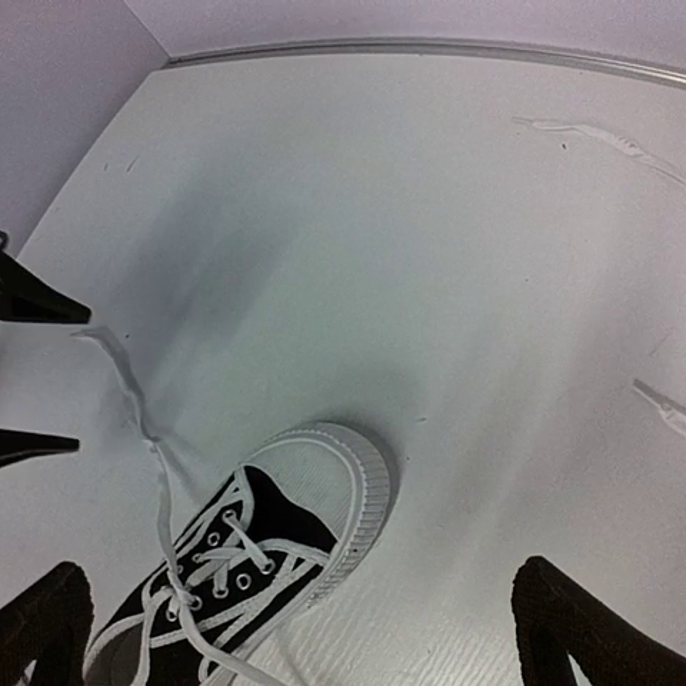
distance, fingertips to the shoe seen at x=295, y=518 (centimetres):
16.1
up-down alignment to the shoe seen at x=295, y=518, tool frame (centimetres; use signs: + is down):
10.6
